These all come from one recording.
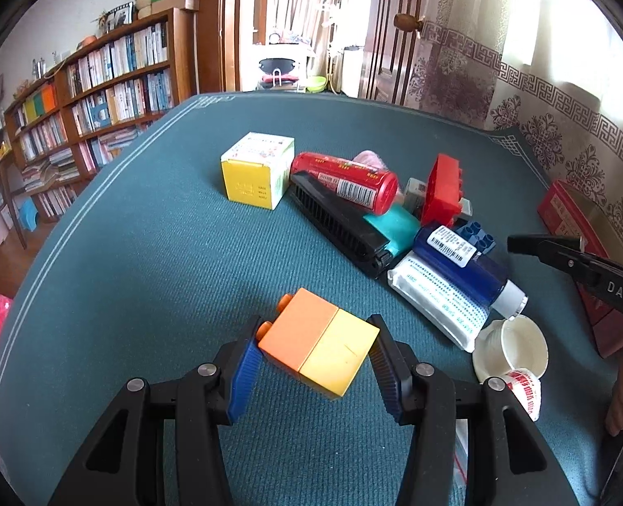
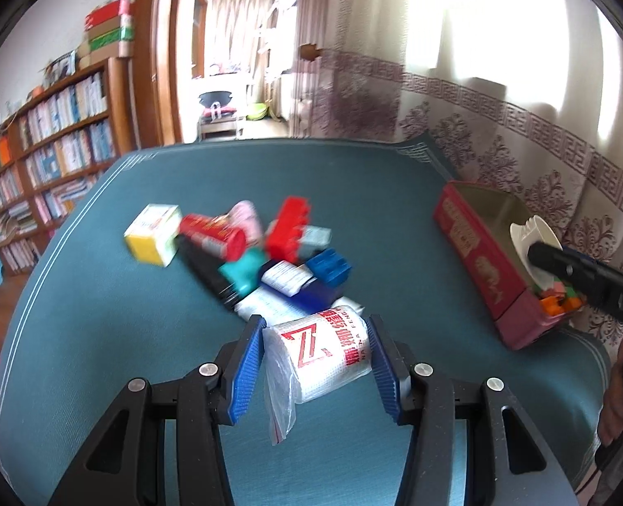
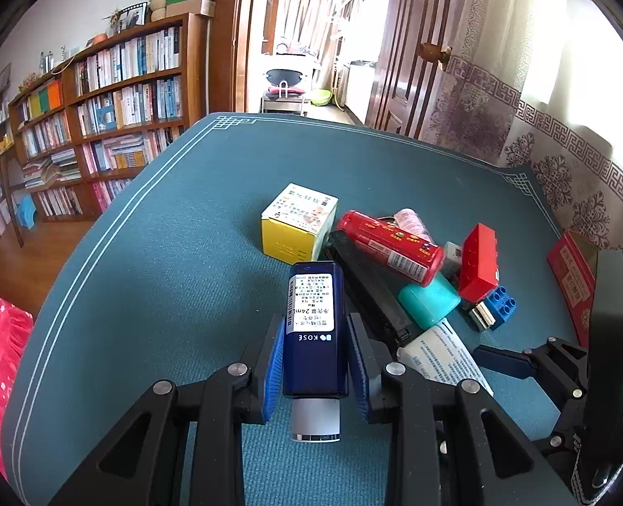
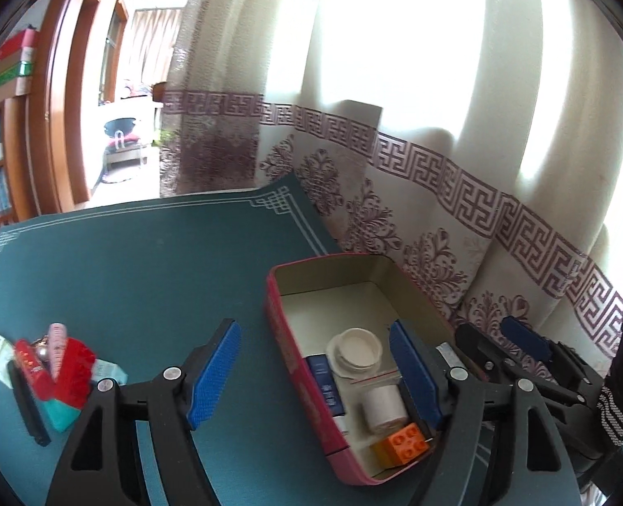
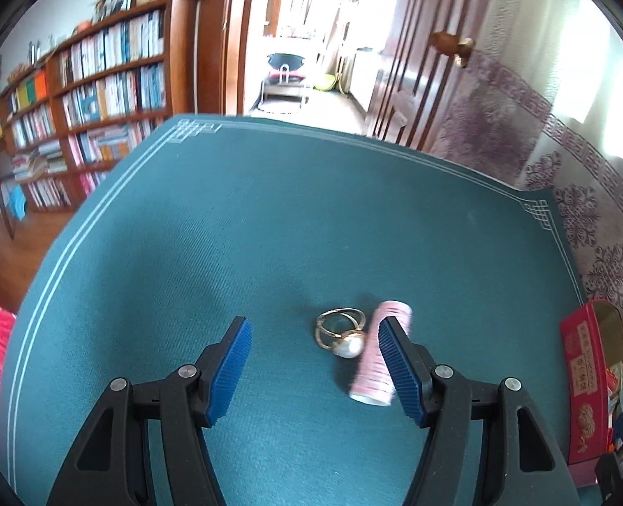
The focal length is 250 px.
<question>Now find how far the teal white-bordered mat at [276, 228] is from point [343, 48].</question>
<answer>449.3 cm.</answer>
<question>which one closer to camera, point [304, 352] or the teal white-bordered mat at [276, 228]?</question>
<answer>Point [304, 352].</answer>
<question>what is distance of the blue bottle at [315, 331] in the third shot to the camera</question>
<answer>10.7 cm.</answer>
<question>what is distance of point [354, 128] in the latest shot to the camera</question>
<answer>248.5 cm.</answer>
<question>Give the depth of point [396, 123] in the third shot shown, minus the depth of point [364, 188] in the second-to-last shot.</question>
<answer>45.6 cm.</answer>
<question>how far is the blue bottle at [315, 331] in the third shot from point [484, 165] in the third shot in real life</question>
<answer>58.1 cm.</answer>
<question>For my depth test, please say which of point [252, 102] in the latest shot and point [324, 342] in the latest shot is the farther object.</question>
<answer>Point [252, 102] in the latest shot.</answer>
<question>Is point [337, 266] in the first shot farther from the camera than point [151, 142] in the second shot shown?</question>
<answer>No.</answer>
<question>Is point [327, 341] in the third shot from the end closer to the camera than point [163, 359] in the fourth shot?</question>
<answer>Yes.</answer>
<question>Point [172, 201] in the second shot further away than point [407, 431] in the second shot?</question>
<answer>Yes.</answer>
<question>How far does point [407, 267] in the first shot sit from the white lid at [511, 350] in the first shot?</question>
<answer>9.4 cm.</answer>
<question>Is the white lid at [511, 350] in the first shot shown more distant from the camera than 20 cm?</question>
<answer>No.</answer>
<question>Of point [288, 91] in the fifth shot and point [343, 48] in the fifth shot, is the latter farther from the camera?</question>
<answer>Yes.</answer>
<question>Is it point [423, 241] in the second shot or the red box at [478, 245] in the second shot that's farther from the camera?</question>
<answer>Point [423, 241] in the second shot.</answer>
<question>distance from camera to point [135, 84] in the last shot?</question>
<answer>71.5 cm.</answer>
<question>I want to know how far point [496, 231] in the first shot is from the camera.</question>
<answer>21.6 cm.</answer>
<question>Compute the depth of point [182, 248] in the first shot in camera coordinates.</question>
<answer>17.7 cm.</answer>
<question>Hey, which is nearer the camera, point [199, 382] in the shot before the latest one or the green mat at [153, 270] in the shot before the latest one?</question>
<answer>Point [199, 382] in the shot before the latest one.</answer>
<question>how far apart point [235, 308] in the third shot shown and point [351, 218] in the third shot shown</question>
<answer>12.2 cm.</answer>
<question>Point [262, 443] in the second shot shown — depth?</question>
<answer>13.7 cm.</answer>
